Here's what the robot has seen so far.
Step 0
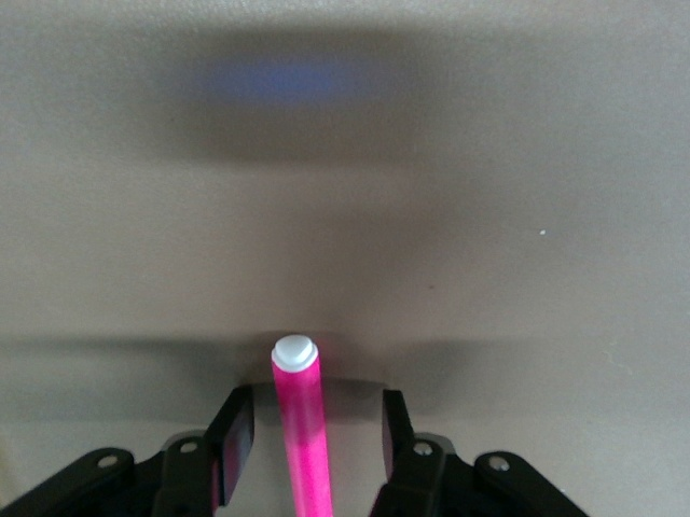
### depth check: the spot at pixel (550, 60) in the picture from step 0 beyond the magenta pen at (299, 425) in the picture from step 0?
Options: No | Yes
No

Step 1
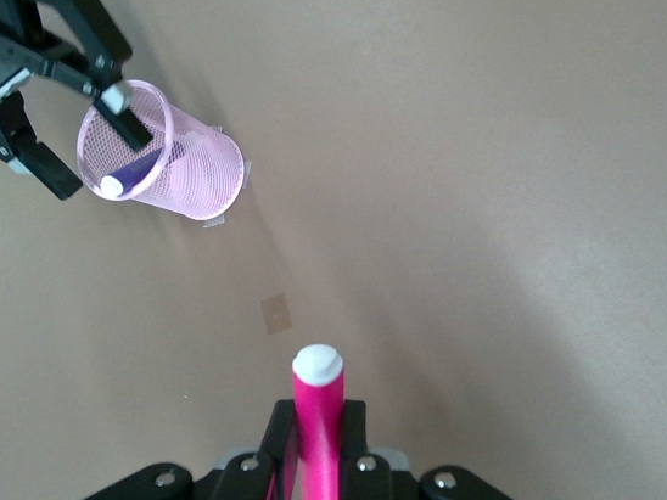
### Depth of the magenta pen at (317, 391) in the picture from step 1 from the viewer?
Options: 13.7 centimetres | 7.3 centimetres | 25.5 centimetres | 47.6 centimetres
13.7 centimetres

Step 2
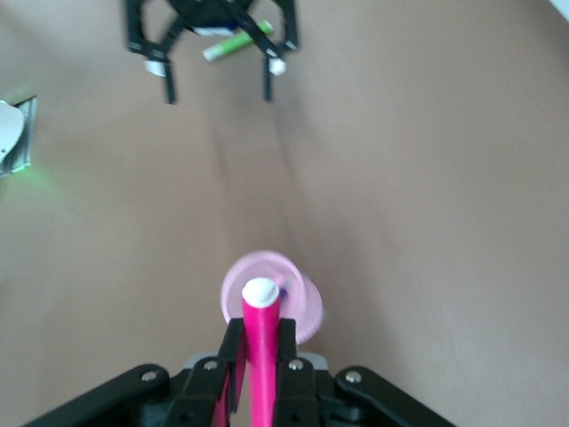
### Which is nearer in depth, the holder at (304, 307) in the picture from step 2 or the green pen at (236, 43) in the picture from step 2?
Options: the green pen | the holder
the holder

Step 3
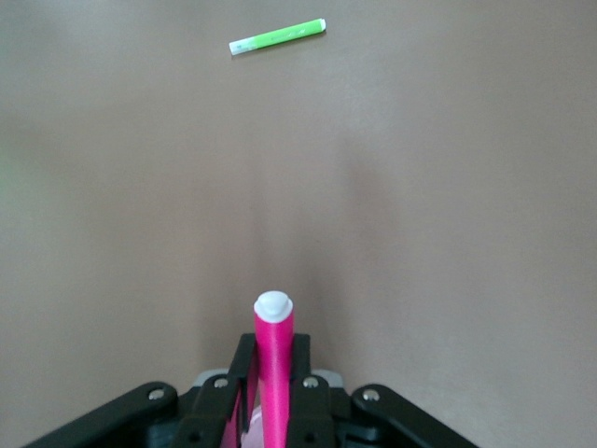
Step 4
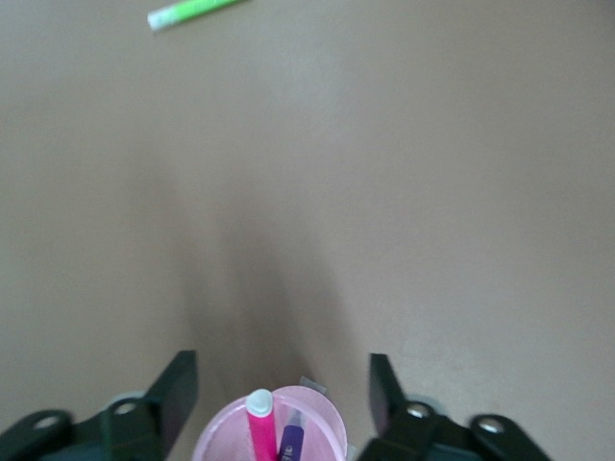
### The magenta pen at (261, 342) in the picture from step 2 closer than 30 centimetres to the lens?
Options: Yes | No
Yes

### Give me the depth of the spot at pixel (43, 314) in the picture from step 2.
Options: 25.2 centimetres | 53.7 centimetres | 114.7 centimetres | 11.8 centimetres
53.7 centimetres

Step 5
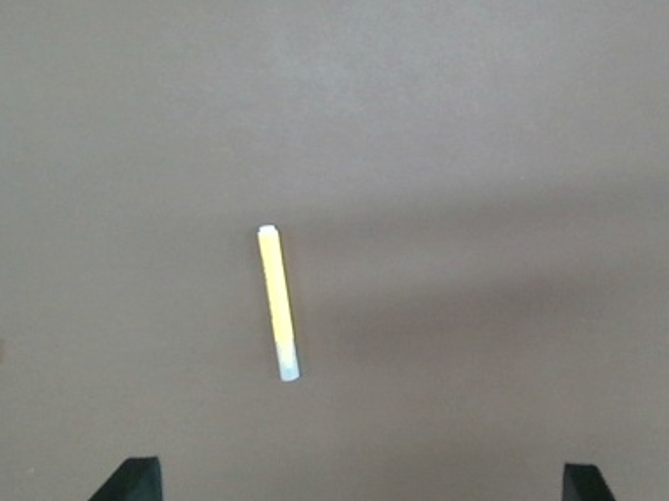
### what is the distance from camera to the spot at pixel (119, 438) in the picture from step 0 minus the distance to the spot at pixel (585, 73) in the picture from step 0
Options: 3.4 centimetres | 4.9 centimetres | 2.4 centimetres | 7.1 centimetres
4.9 centimetres

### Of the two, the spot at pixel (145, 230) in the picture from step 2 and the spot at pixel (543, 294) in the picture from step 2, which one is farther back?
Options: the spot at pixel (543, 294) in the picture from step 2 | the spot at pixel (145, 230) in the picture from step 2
the spot at pixel (145, 230) in the picture from step 2

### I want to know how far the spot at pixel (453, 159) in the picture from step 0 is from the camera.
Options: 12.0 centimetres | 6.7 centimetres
12.0 centimetres

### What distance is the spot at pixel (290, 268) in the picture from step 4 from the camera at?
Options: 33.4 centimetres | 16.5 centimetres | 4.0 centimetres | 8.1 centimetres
33.4 centimetres

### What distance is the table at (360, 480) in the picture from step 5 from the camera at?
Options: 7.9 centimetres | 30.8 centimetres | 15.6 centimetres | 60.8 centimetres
60.8 centimetres

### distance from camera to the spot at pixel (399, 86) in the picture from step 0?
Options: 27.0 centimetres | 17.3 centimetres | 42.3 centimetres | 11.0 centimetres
11.0 centimetres

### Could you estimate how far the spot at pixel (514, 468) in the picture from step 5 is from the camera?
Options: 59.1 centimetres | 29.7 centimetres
59.1 centimetres

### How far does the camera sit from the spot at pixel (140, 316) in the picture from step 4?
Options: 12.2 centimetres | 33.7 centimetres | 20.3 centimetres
33.7 centimetres

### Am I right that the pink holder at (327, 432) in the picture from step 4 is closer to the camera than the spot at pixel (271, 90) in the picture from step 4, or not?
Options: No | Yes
Yes

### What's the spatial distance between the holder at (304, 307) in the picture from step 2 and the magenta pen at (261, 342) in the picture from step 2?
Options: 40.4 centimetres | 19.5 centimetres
19.5 centimetres

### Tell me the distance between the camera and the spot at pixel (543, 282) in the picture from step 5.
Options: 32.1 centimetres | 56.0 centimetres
56.0 centimetres

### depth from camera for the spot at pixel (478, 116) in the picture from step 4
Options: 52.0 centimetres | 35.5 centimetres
35.5 centimetres

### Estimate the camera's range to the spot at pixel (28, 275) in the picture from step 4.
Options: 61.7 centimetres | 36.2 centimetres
36.2 centimetres

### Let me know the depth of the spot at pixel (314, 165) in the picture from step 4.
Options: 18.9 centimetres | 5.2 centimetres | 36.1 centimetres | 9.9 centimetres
36.1 centimetres

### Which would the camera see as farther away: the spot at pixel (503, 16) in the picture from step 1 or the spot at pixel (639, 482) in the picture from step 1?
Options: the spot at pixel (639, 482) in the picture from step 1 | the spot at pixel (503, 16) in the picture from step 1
the spot at pixel (503, 16) in the picture from step 1

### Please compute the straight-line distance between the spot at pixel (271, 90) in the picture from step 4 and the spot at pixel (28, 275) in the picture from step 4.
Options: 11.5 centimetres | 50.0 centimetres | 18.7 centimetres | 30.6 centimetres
30.6 centimetres

